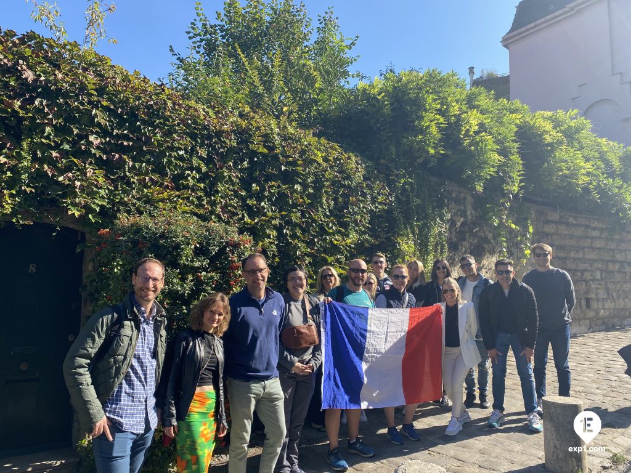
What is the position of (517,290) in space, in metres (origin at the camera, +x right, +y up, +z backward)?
(2.41, -0.64, -5.30)

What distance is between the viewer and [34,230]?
4.63 m

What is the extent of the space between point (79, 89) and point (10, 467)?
371cm

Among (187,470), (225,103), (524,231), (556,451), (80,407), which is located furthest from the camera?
(524,231)

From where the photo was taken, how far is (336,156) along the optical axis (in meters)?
7.22

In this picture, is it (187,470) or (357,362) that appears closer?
(187,470)

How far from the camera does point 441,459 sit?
427cm

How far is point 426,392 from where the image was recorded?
5.04m

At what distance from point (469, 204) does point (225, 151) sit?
251 inches

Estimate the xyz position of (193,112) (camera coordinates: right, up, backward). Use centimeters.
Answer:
(-153, 157, -562)

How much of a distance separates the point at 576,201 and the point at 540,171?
6.93 feet

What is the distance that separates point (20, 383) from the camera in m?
4.39

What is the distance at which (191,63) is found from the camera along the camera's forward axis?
9141 mm

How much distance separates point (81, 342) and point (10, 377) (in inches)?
97.6

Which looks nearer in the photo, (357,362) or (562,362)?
(357,362)

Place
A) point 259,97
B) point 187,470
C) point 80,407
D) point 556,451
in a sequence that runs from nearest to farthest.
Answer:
point 80,407 → point 187,470 → point 556,451 → point 259,97

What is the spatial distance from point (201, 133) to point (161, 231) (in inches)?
82.7

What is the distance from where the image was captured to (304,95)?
9523 mm

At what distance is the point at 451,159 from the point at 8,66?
7.45 m

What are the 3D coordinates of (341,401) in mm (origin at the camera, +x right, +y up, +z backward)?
(253, -1634, -4402)

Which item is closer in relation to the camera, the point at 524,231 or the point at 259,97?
the point at 259,97

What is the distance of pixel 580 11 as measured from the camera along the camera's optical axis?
1908 cm

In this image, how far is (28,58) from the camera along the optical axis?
450cm
